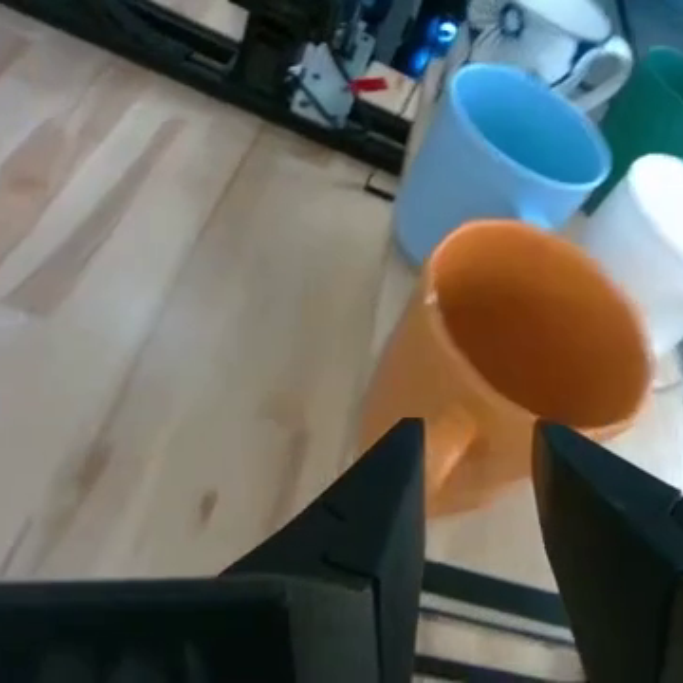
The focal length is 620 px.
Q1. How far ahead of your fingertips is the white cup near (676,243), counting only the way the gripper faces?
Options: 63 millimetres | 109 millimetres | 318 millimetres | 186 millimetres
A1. 186 millimetres

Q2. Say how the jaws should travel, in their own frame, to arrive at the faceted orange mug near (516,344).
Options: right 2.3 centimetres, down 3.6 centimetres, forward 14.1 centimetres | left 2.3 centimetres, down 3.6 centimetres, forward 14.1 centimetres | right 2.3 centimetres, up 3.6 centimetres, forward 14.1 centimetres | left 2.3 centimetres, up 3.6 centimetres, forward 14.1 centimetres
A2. right 2.3 centimetres, down 3.6 centimetres, forward 14.1 centimetres

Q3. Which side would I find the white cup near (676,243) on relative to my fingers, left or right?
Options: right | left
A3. right

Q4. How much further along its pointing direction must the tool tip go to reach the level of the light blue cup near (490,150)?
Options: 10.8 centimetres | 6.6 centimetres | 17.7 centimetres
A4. 17.7 centimetres

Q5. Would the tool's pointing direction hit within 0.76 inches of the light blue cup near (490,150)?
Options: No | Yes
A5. No

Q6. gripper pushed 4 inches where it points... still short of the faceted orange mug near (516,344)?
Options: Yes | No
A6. Yes

